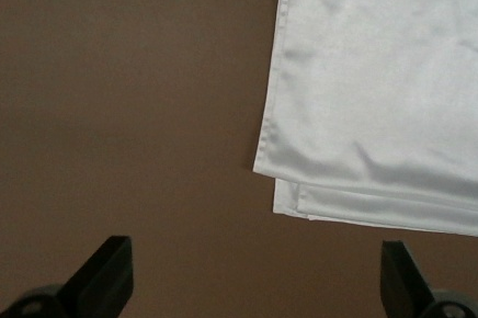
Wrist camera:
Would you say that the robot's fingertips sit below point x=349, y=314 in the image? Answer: No.
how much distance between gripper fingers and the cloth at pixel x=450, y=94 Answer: About 0.423 meters from the cloth at pixel x=450, y=94.
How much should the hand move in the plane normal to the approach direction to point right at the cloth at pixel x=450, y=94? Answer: Move the gripper 0.214 meters right and 0.036 meters up.
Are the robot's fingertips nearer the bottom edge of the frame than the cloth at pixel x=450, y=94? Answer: Yes.
